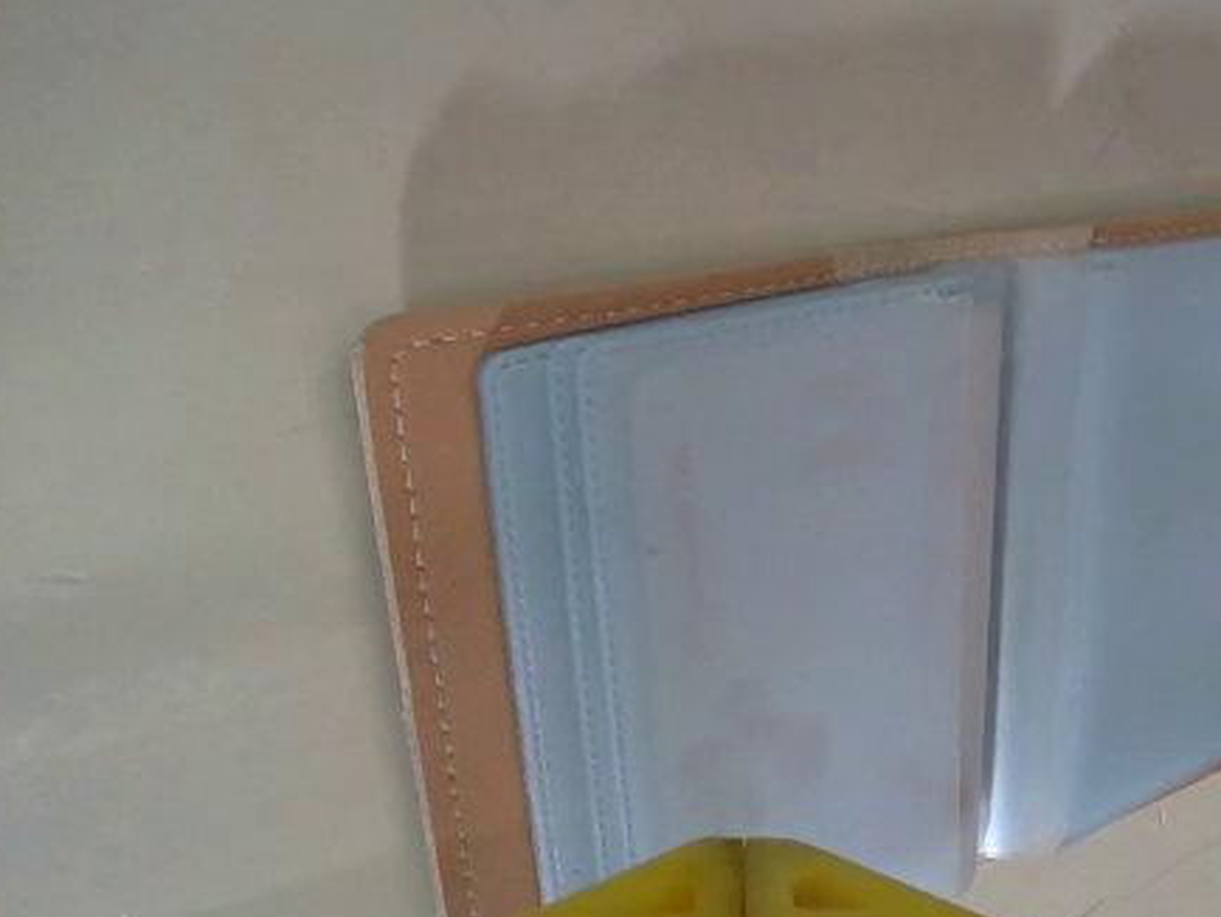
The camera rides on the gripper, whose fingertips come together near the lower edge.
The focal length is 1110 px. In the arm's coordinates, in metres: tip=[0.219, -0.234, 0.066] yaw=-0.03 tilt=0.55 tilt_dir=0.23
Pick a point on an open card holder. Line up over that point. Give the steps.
Open card holder: pixel (1149, 544)
Going straight down, the gripper lands at: (559, 694)
Gap right in the picture ≈ 0.096 m
Gap up in the picture ≈ 0.000 m
Picture right, in the arm's axes = (cos(yaw), sin(yaw)) = (cos(-0.03), sin(-0.03)) = (1.000, -0.030)
Picture up, in the arm's axes = (-sin(yaw), cos(yaw)) = (0.030, 1.000)
Move = gap right · picture right + gap up · picture up = 0.096 · (1.000, -0.030) + 0.000 · (0.030, 1.000) = (0.096, -0.003) m
Goal = tip + move = (0.219, -0.234) + (0.096, -0.003) = (0.315, -0.237) m
Distance to move = √(0.096² + (-0.003)²) = 0.096 m
Already lined up (within 0.02 m)? 0.096 ≥ 0.02, so no
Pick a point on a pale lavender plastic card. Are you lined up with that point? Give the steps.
Pale lavender plastic card: pixel (797, 575)
Going straight down, the gripper lands at: (559, 694)
Gap right in the picture ≈ 0.032 m
Gap up in the picture ≈ 0.009 m
Picture right, in the arm's axes = (cos(yaw), sin(yaw)) = (cos(-0.03), sin(-0.03)) = (1.000, -0.030)
Picture up, in the arm's axes = (-sin(yaw), cos(yaw)) = (0.030, 1.000)
Move = gap right · picture right + gap up · picture up = 0.032 · (1.000, -0.030) + 0.009 · (0.030, 1.000) = (0.032, 0.008) m
Goal = tip + move = (0.219, -0.234) + (0.032, 0.008) = (0.251, -0.226) m
Distance to move = √(0.032² + 0.008²) = 0.033 m
Lined up (within 0.02 m)? 0.033 ≥ 0.02, so no
